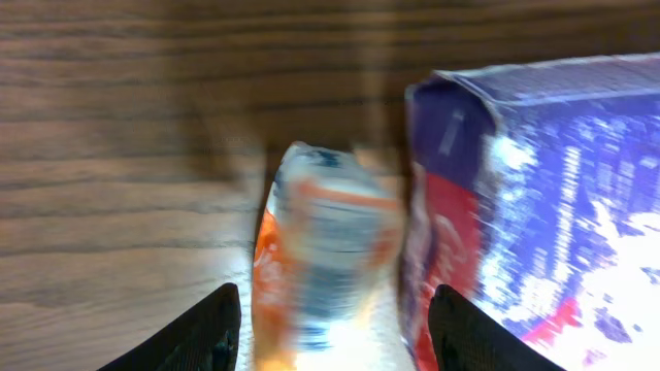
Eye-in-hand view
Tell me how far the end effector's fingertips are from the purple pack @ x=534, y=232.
Something like 5.7 centimetres.
